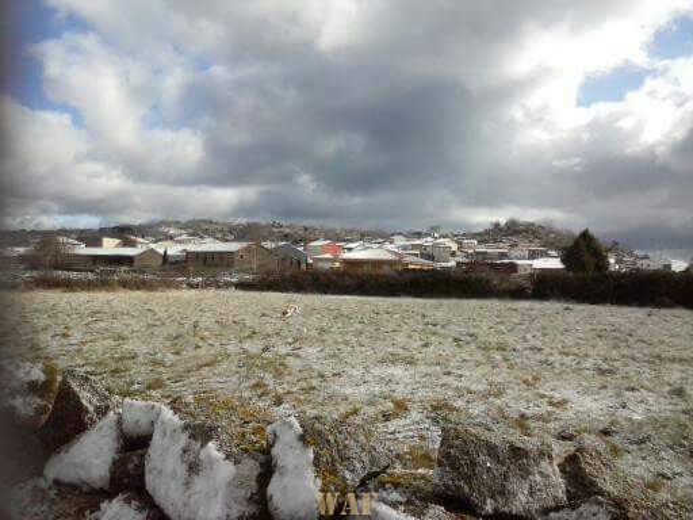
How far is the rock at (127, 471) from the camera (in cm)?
353.9
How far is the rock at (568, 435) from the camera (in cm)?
553.5
